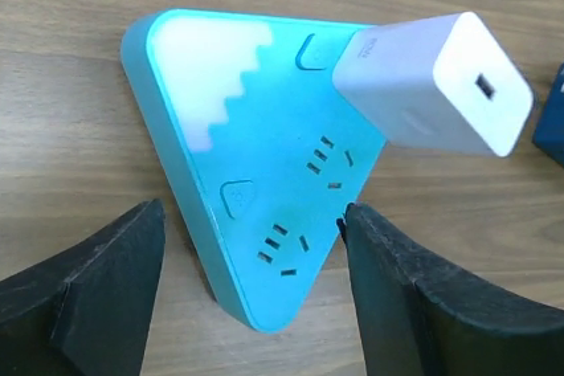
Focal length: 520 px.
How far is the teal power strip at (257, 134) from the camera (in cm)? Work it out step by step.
True size ≈ 12.6 cm
Edges: (242, 15), (282, 327)
Size in pixels = √((282 − 242)² + (327 − 15)²) = 315 px
Distance = focal length × true size ÷ size in pixels = 520 × 12.6 ÷ 315 = 20.8 cm
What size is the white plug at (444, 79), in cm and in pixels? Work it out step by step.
True size ≈ 7.5 cm
Edges: (335, 67), (529, 89)
Size in pixels = √((529 − 335)² + (89 − 67)²) = 195 px
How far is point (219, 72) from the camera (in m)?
0.191
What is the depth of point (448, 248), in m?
0.285
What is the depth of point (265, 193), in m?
0.205
